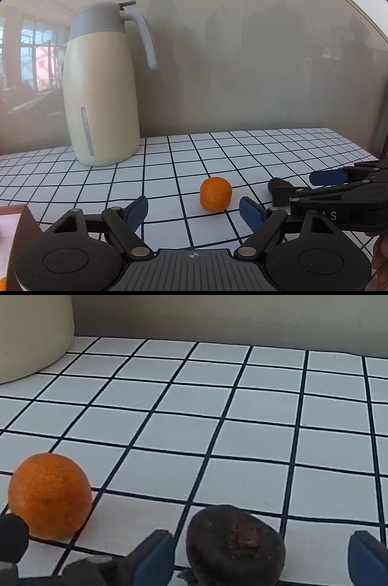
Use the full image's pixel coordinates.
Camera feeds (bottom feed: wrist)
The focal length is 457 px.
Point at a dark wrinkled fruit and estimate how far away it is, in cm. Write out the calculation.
Location: (234, 550)
Endpoints: (185, 541), (283, 566)
Size in the image = sqrt((283 - 185)**2 + (566 - 541)**2) = 101 px
Real size ~ 4.0 cm
Distance from the camera = focal length * real size / size in the image = 457 * 4.0 / 101 = 18.1 cm
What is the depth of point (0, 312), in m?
0.292
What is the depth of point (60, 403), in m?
0.296
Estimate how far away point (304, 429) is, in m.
0.279
